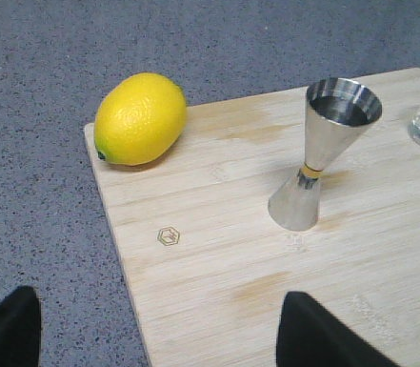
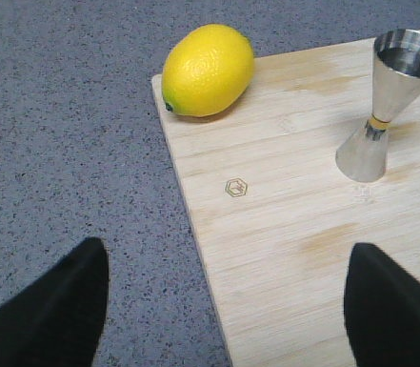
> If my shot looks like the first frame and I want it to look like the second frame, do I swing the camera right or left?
Left
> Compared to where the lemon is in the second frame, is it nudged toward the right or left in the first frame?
Left
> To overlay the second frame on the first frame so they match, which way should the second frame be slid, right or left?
Left
